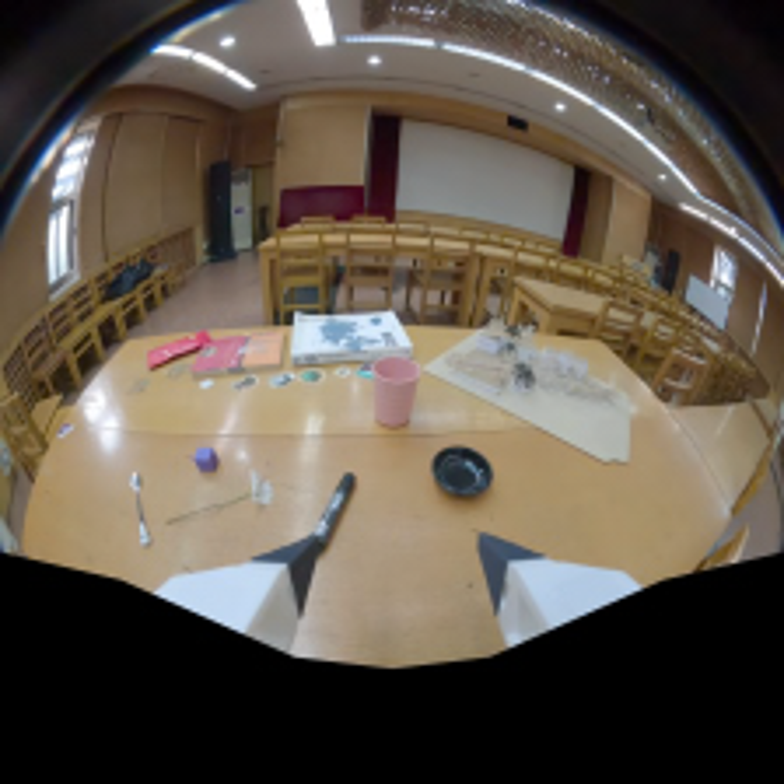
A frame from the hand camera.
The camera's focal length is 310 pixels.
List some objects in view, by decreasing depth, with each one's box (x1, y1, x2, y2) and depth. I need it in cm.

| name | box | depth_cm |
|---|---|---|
| wooden chair | [406, 238, 476, 326] | 250.7 |
| wooden chair | [343, 234, 396, 312] | 242.9 |
| wooden chair | [553, 259, 588, 290] | 227.7 |
| wooden chair | [273, 234, 329, 326] | 213.5 |
| wooden chair | [592, 301, 644, 360] | 134.5 |
| white box | [290, 312, 413, 364] | 75.2 |
| red packet | [147, 332, 210, 371] | 73.2 |
| pink book | [192, 336, 248, 378] | 66.3 |
| pink cup | [371, 357, 420, 427] | 54.4 |
| black bowl | [430, 448, 494, 497] | 46.3 |
| purple cube | [196, 448, 217, 472] | 41.1 |

